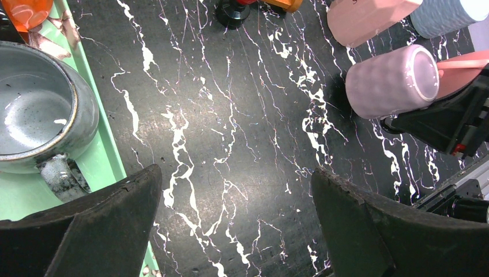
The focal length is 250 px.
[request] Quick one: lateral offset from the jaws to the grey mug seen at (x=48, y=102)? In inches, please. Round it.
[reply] left 7 in
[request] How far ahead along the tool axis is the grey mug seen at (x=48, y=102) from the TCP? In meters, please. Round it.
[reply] 0.10 m
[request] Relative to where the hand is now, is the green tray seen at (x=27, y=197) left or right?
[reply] left
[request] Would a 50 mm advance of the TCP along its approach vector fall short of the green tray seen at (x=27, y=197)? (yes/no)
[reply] no
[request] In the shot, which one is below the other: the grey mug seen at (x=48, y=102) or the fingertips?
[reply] the fingertips
